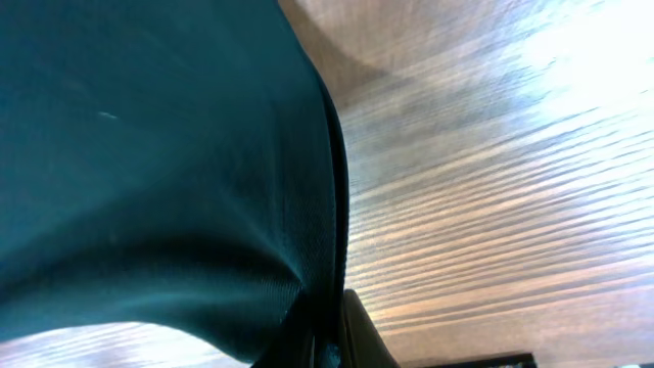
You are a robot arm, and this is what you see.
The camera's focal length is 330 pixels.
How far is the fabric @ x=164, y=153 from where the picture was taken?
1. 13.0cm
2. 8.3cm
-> 1.
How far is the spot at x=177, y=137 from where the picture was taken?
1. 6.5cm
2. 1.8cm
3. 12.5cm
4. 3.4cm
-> 3.
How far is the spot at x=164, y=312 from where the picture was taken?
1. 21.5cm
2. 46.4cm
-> 1.
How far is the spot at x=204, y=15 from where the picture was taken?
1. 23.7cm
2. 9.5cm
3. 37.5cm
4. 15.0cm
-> 2.
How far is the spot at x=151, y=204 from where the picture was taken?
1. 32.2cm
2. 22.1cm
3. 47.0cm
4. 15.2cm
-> 4.
